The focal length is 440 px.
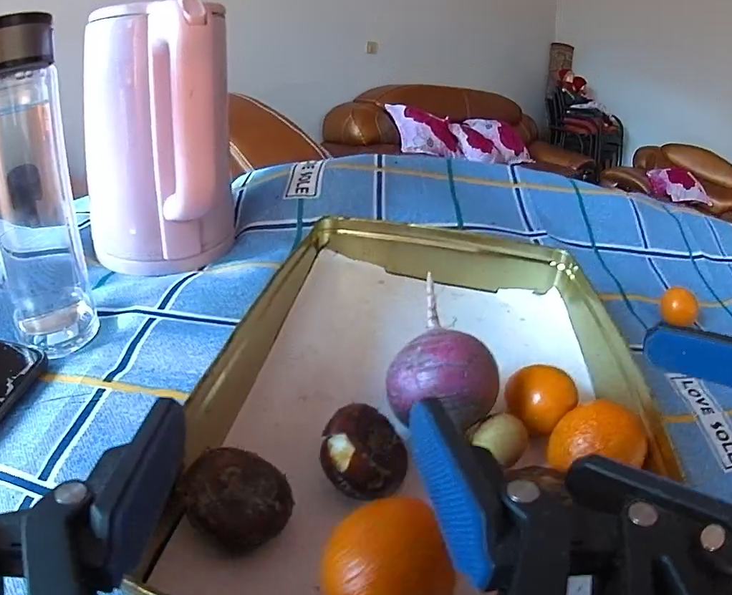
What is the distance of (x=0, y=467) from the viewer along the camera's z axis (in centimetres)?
14.5

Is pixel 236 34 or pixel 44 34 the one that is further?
pixel 236 34

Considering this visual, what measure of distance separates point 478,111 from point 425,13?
0.841 metres

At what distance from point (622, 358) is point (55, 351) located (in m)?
0.334

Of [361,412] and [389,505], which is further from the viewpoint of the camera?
[361,412]

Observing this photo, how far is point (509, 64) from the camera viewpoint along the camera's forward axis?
346.4 cm

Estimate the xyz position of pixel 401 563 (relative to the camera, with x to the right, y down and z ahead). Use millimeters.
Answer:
(12, 73, 105)

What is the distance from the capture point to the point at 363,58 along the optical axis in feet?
8.588

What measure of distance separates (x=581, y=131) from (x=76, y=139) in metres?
3.871

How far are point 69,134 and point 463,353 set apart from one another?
7.738 feet

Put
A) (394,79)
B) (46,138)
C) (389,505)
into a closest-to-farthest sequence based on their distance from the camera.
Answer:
(389,505) → (46,138) → (394,79)

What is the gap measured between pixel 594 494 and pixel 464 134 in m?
2.739

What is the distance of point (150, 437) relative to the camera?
3.61 inches

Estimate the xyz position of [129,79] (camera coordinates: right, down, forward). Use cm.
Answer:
(-16.7, -16.1, 25.7)

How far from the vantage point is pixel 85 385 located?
8.14 inches

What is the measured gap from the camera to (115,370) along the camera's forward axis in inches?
8.82

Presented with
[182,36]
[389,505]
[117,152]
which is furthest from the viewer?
[117,152]

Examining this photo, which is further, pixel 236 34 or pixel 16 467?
pixel 236 34

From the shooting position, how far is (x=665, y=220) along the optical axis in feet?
1.453

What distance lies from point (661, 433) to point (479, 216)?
298 millimetres

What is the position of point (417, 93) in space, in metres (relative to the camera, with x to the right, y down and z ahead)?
(0.386, -1.373, 2.741)

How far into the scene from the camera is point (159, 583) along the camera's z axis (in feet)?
0.385

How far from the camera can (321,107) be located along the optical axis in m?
2.602
